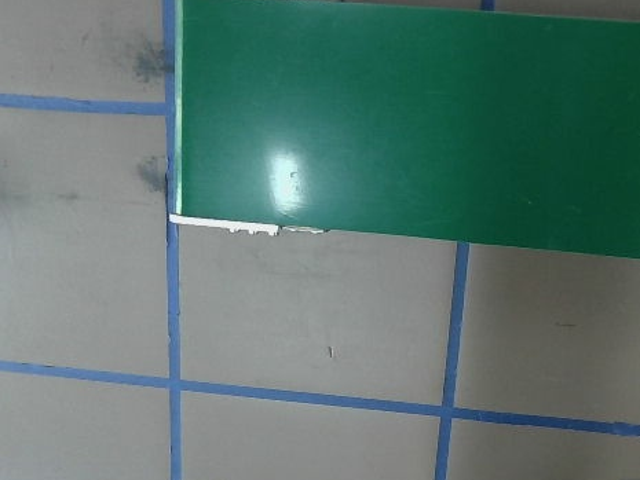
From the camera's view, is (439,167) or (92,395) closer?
(439,167)

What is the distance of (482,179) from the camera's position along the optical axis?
42.2cm

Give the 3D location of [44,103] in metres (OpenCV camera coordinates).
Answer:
(-0.225, -0.111, 0.546)

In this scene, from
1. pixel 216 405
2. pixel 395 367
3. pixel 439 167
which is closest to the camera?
pixel 439 167

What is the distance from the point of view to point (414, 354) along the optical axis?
1.729 ft

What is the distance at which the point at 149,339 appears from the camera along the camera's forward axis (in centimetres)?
56.9

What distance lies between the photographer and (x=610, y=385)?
19.71 inches

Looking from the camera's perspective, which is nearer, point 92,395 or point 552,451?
point 552,451

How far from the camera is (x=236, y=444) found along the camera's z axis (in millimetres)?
574

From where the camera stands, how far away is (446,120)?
420mm

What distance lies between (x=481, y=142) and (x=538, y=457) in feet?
0.929

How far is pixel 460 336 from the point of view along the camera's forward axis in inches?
20.33

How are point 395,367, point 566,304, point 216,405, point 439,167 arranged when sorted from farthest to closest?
point 216,405, point 395,367, point 566,304, point 439,167

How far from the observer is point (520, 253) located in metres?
0.495

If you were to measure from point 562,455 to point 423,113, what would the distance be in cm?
31.6

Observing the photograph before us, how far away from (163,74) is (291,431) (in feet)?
1.044

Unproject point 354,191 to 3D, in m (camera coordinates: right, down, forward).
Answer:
(0.024, -0.033, 0.439)

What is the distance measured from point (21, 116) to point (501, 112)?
391mm

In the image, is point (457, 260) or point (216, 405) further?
point (216, 405)

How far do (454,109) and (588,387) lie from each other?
0.855ft

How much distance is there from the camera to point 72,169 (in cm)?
55.2

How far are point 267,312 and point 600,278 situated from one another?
274 millimetres

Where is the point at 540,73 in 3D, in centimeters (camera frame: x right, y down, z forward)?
(14.2, -10.7, 40.4)
